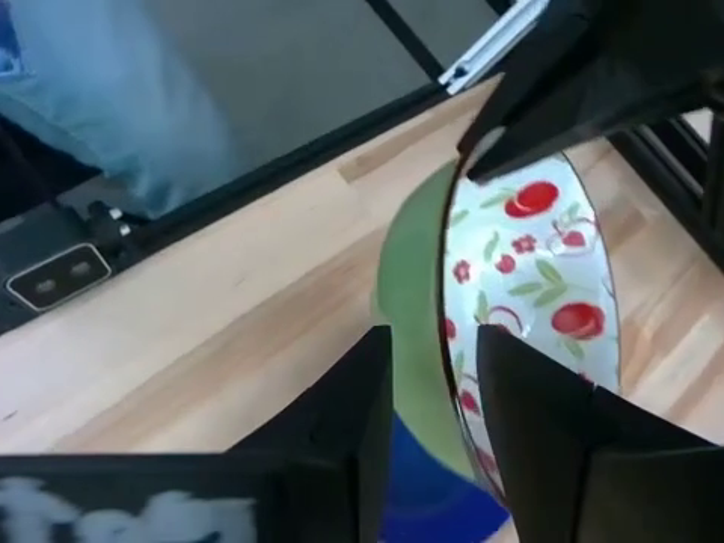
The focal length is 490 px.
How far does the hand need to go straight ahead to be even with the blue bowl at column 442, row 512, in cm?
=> Around 12.7 cm to go.
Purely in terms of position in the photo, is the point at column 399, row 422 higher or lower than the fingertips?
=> The point at column 399, row 422 is lower in the photo.
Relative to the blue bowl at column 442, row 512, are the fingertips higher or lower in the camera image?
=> In the camera image, the fingertips appear higher than the blue bowl at column 442, row 512.
